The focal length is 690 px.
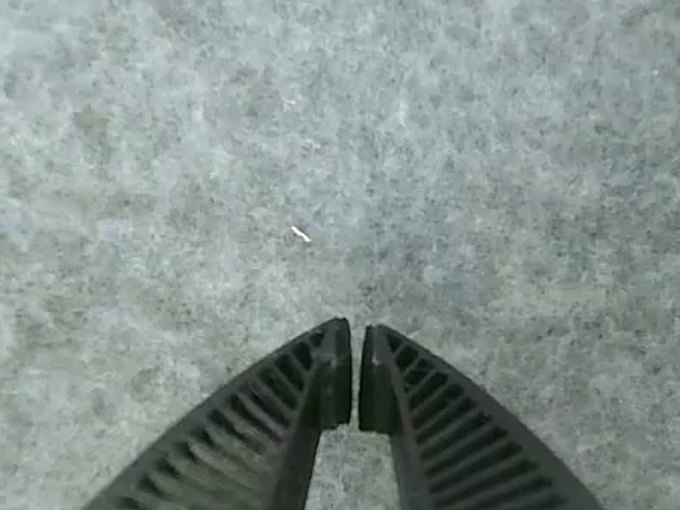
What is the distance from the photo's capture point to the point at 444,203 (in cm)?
14.7

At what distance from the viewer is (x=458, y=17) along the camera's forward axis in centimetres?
14.7

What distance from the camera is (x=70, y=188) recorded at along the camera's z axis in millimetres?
148

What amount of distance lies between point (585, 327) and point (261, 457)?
80mm

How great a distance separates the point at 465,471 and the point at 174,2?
0.370ft

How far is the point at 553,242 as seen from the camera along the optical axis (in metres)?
0.146

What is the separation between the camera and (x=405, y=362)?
0.409ft

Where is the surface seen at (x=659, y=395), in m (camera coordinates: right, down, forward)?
(0.069, 0.030, 0.146)

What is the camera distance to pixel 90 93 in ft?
0.487

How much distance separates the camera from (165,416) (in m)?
0.147

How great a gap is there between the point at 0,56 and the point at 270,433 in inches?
4.00

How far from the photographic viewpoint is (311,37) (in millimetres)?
148

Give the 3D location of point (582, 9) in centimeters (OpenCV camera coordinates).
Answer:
(5.3, -5.4, 14.6)

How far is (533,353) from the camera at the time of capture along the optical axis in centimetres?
14.6

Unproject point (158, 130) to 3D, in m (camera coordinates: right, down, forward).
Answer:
(-0.038, -0.026, 0.148)

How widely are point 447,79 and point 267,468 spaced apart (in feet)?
0.297

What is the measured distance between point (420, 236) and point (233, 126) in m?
0.046

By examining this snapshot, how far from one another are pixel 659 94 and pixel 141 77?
11.2 cm
